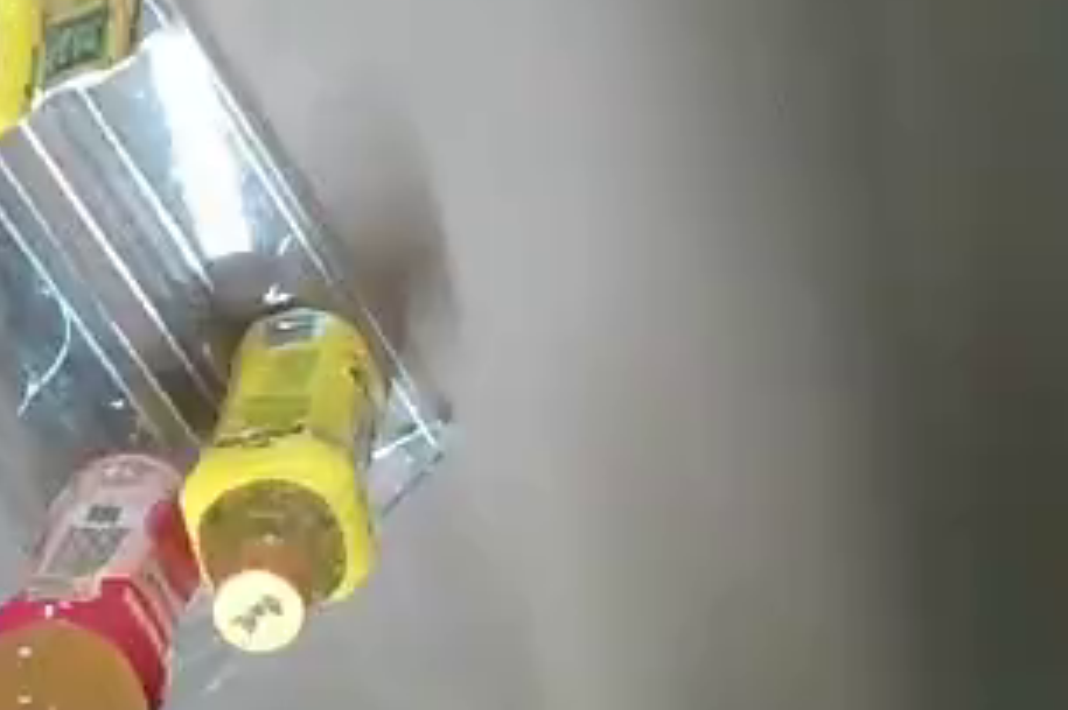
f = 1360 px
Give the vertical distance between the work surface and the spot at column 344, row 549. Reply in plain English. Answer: It's 17.9 centimeters up.
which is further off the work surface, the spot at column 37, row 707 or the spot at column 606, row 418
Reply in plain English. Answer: It's the spot at column 37, row 707.
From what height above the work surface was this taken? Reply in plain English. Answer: It's 58.4 centimeters up.
